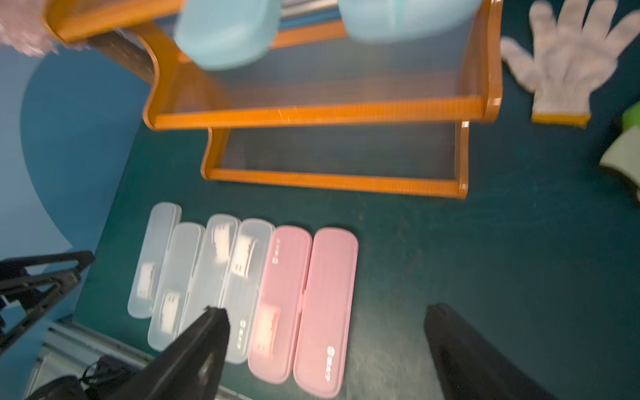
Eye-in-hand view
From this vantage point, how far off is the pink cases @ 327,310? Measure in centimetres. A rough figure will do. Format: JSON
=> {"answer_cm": 37}
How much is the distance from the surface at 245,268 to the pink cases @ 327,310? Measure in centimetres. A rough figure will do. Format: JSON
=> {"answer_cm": 17}
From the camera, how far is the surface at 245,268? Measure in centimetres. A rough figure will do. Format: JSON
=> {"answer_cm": 44}
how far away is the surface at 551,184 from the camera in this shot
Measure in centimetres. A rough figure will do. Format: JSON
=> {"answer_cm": 33}
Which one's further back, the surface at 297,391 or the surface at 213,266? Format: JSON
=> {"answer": "surface at 213,266"}
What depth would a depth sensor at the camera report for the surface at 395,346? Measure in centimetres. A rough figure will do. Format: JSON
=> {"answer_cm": 34}
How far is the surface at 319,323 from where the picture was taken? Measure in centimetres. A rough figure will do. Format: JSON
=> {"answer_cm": 37}
